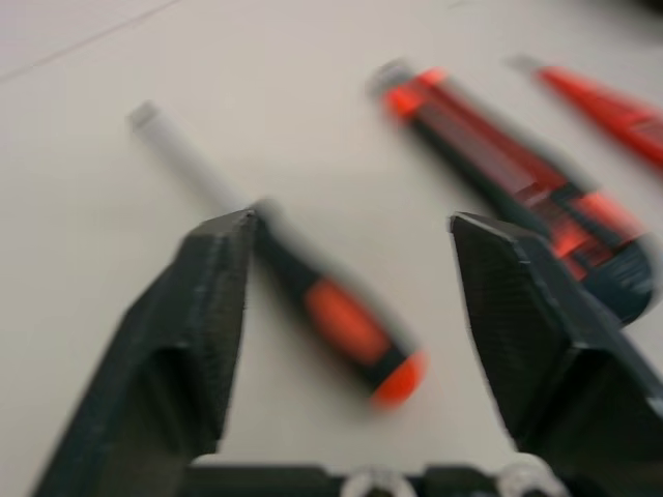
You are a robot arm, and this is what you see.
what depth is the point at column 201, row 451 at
approximately 2.7 inches
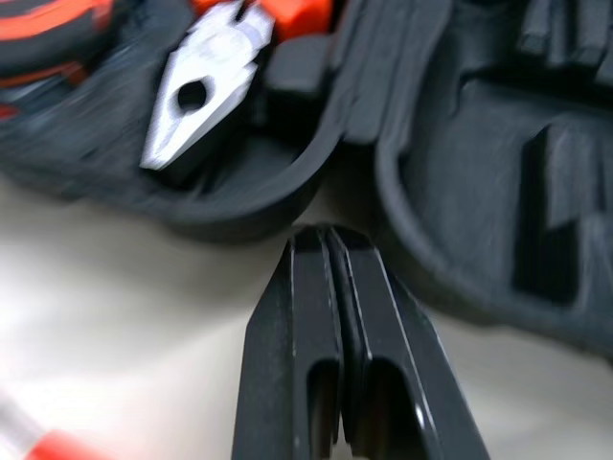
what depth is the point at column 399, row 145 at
approximately 3.2 inches
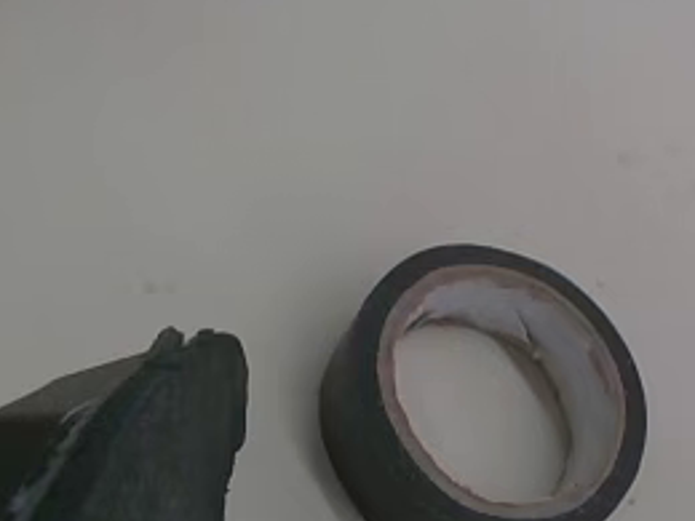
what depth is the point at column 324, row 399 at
approximately 6.6 inches
